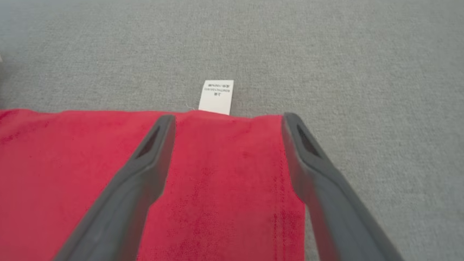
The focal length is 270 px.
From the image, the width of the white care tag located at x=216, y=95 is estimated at one inch.
